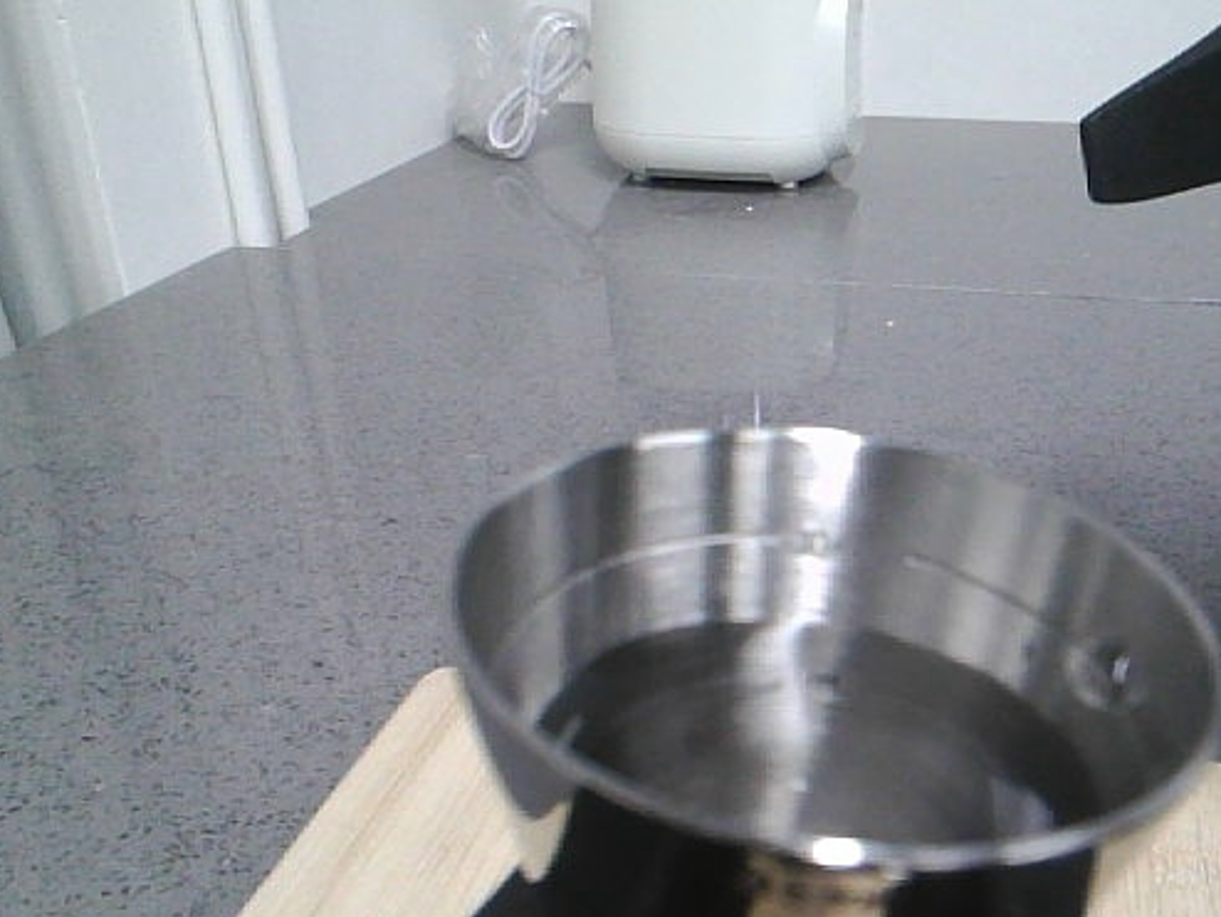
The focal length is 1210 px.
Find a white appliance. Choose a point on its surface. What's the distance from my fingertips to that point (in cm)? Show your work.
Where the fingertips would meet: pixel (770, 871), depth ≈ 11.6 cm
White appliance: pixel (727, 80), depth ≈ 91.3 cm
Forward = object depth - fingertip depth = 91.3 - 11.6 = 79.7 cm
Right of the fingertips ≈ -3.5 cm
Down from the fingertips ≈ -36.4 cm
Distance = √(forward² + right² + down²) = √(79.7² + (-3.5)² + (-36.4)²) = 87.7 cm
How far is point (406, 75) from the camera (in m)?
1.01
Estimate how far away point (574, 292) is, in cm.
72.8
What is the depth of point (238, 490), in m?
0.49
